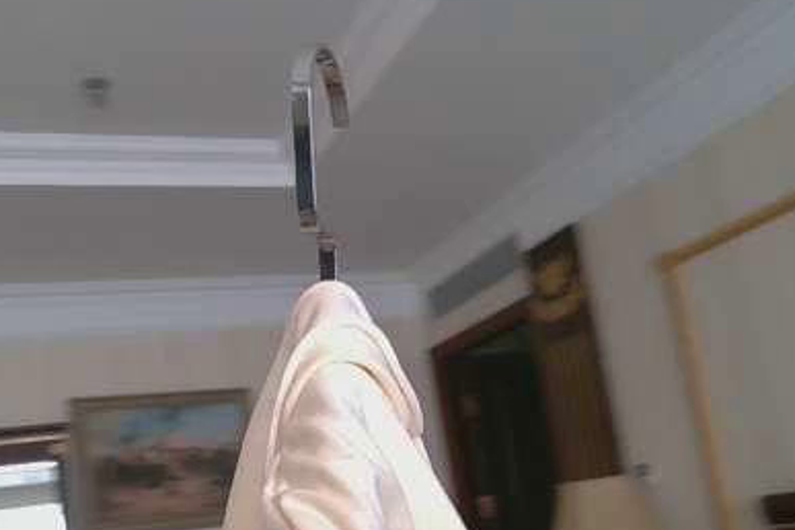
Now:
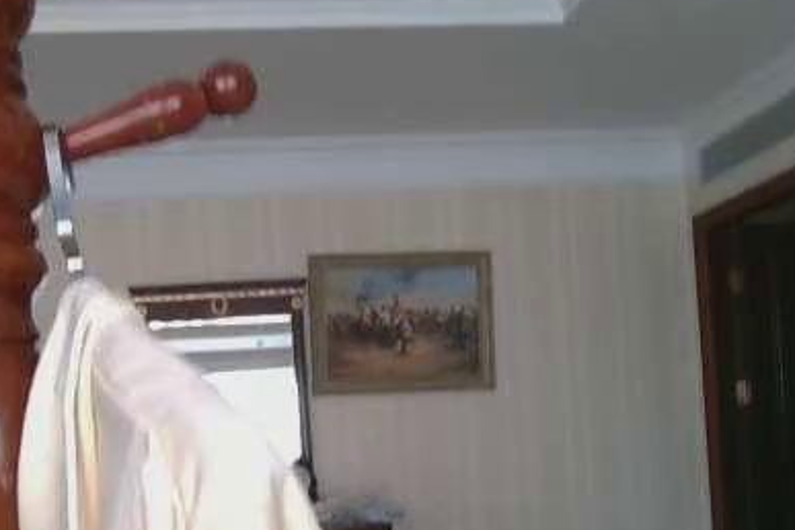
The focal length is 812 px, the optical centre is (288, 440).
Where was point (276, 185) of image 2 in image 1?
[32, 330]
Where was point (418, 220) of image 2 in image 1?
[178, 361]
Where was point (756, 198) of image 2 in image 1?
[476, 335]
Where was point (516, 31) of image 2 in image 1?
[254, 193]
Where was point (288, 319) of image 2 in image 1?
[54, 465]
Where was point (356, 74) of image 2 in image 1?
[105, 227]
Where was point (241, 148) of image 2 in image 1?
out of view
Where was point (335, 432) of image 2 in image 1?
out of view
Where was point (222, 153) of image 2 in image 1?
out of view
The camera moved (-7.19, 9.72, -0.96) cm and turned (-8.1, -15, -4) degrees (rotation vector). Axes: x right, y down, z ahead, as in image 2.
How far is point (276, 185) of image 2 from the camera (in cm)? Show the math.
In image 1: (32, 330)
Lens distortion: small
Without the rotation = (32, 330) rotated by (8.1, 15, 4) degrees = (261, 207)
Disparity in y = 207 − 185 = 22 px
Pixels from centre = 207 − 440 = -233 px
Depth = (focal length × move down − pixels from centre × move ahead) ÷ disparity = (812 × 9.72 − (-233) × (-0.96)) ÷ 22 = (7892.64 − 223.68) ÷ 22 = 7668.96 ÷ 22 = 348.6 cm
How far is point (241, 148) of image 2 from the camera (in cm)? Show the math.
In image 1: out of view, so can't triangulate
Estimated depth ≈ 351.5 cm
